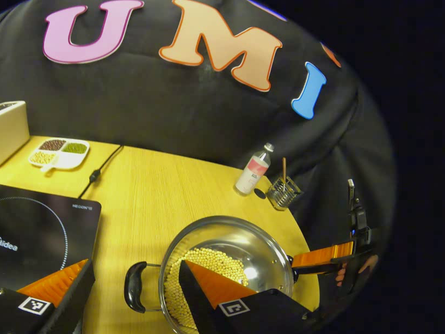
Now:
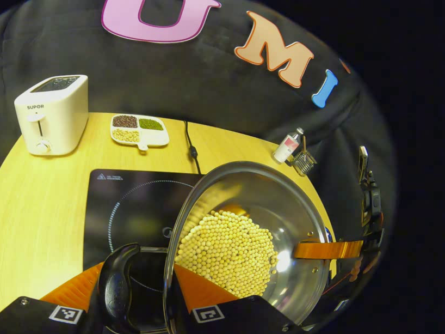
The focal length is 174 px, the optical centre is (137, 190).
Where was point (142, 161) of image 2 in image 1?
[42, 181]
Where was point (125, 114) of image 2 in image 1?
[60, 138]
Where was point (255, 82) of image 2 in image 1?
[202, 90]
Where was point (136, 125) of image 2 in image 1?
[60, 148]
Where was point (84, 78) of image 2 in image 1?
[20, 104]
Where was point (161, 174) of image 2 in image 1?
[26, 192]
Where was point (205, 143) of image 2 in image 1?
[131, 168]
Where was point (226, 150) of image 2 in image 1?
[157, 176]
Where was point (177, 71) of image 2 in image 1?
[105, 91]
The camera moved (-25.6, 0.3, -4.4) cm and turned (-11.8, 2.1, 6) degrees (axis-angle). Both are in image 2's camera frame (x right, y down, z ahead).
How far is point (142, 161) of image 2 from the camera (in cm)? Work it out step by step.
Match in image 1: (42, 181)
Lens distortion: too large to triangulate
Estimated depth ≈ 38.8 cm
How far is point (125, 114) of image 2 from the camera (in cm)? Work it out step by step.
Match in image 1: (60, 138)
Lens distortion: too large to triangulate
Estimated depth ≈ 50.0 cm
